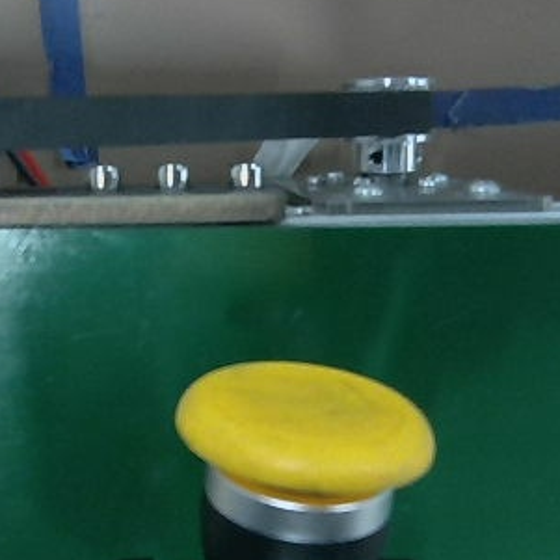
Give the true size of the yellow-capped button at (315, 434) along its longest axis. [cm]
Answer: 4.0 cm, roughly.
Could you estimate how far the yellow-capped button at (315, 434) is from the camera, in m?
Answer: Depth: 0.129 m.
